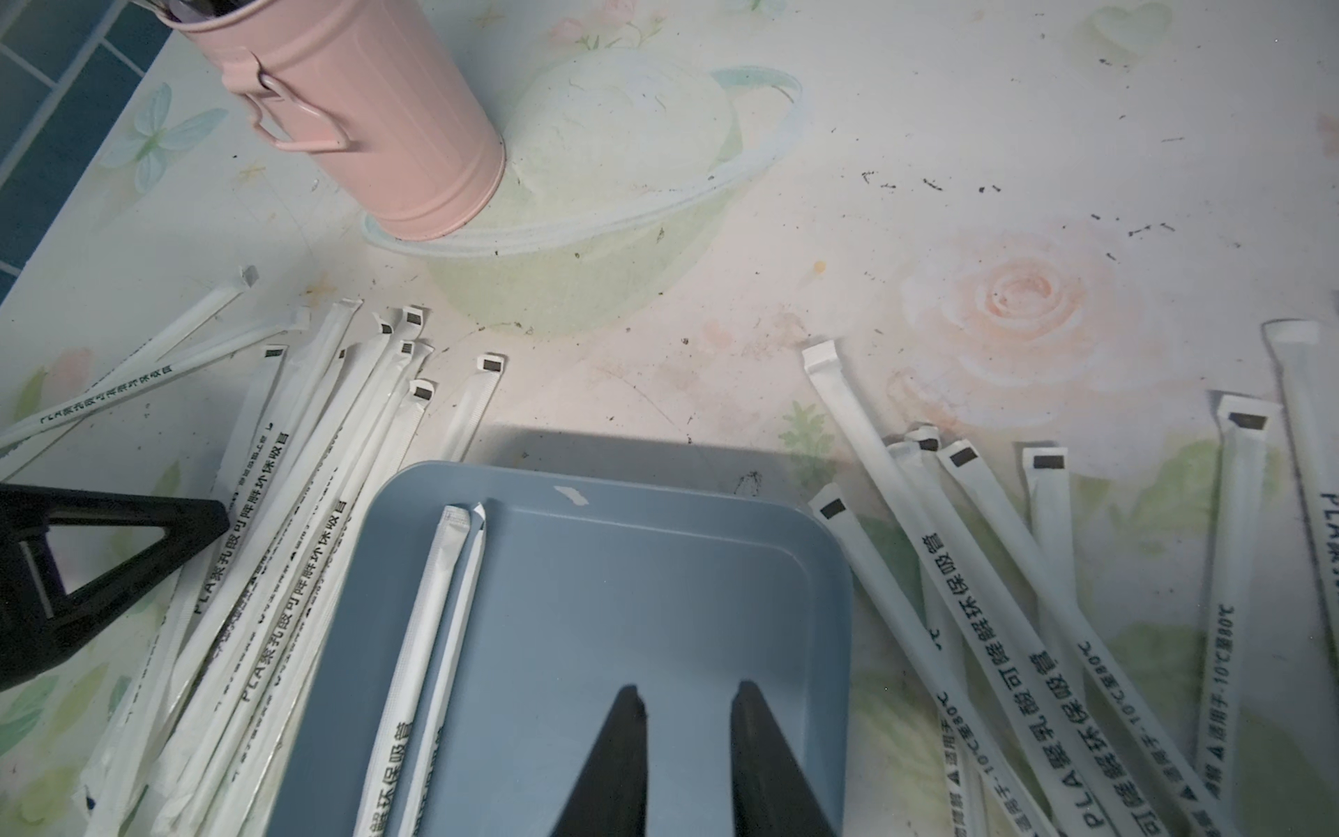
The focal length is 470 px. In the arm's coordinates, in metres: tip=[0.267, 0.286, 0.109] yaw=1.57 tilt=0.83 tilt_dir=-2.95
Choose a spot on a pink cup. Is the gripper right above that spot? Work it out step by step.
Pink cup: pixel (346, 68)
Spot straight below the gripper: (729, 661)
Offset right in the image ≈ -0.150 m
Offset up in the image ≈ 0.224 m
Image right, in the arm's axes = (cos(yaw), sin(yaw)) = (cos(1.57), sin(1.57)) = (0.001, 1.000)
Image up, in the arm's axes = (-sin(yaw), cos(yaw)) = (-1.000, 0.001)
Move = offset right · image right + offset up · image up = -0.150 · (0.001, 1.000) + 0.224 · (-1.000, 0.001) = (-0.224, -0.150) m
Goal = tip + move = (0.267, 0.286) + (-0.224, -0.150) = (0.043, 0.136) m
Length of the move = √((-0.224)² + (-0.150)²) = 0.270 m
Lined up (within 0.02 m)? 0.270 ≥ 0.02, so no
